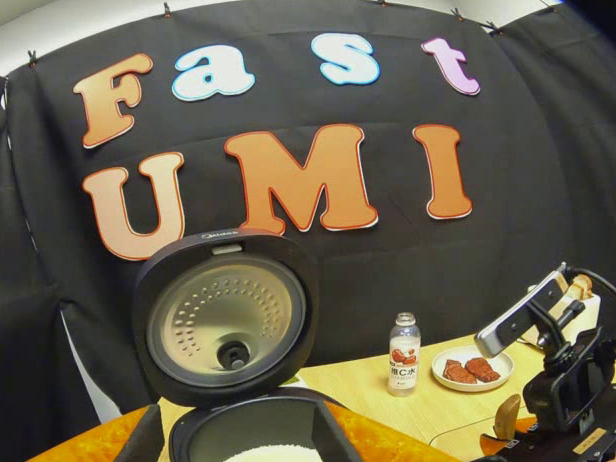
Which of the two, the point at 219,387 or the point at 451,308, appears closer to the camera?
the point at 219,387

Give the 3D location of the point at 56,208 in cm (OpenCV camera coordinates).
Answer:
(-74.2, -11.0, 74.7)

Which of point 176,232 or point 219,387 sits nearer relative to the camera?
point 219,387

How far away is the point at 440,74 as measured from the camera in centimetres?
84.5

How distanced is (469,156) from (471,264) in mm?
351

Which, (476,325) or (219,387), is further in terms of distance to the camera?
(476,325)

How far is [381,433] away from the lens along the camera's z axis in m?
0.101

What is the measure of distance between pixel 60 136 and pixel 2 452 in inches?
42.05

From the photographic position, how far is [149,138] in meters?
0.766

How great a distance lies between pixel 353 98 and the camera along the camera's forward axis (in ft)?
2.686

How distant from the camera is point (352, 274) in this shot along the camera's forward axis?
2.714 feet

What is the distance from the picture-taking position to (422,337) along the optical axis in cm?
85.0

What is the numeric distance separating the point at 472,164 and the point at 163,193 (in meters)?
0.881

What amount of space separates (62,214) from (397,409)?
1060 millimetres

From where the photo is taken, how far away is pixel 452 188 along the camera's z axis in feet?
2.761

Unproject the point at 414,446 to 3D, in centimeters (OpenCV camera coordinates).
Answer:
(4.6, 8.5, 8.8)

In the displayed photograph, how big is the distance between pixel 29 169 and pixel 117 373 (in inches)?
33.56

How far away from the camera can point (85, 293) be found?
78.8cm

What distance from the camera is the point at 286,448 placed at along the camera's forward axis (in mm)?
353

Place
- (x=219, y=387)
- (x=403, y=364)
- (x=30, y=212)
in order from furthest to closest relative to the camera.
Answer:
(x=30, y=212), (x=403, y=364), (x=219, y=387)

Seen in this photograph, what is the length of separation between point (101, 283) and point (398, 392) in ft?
2.906

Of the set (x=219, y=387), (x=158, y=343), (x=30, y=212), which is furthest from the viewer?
(x=30, y=212)

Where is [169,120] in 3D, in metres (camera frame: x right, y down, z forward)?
(-0.353, -0.357, 0.770)
